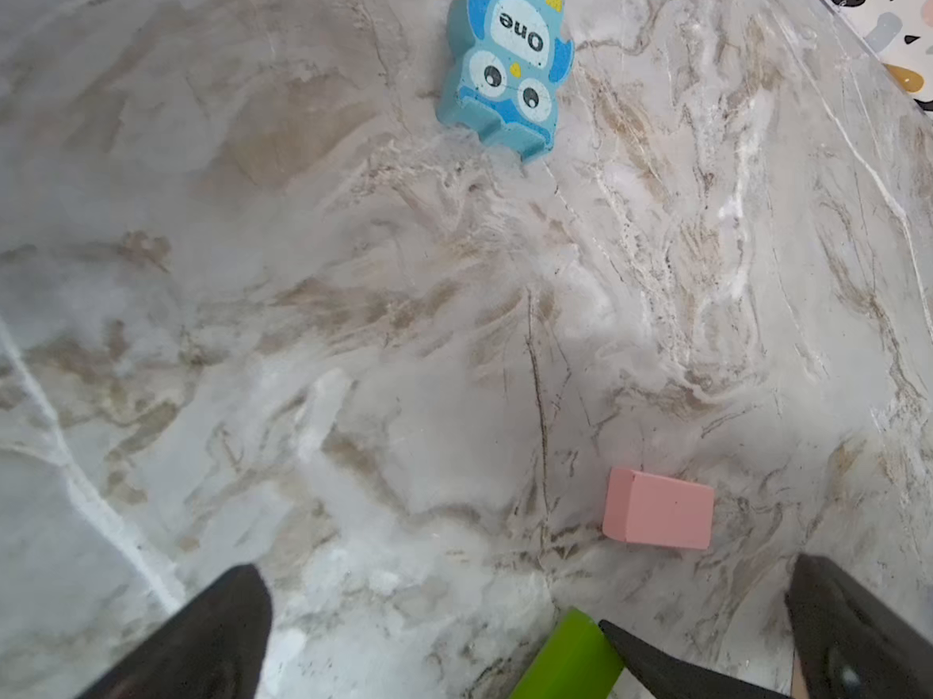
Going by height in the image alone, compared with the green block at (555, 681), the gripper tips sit higher.
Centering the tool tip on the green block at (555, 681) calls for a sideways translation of 10 mm right.
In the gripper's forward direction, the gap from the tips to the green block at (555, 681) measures 64 mm.
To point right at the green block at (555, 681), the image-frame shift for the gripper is down.
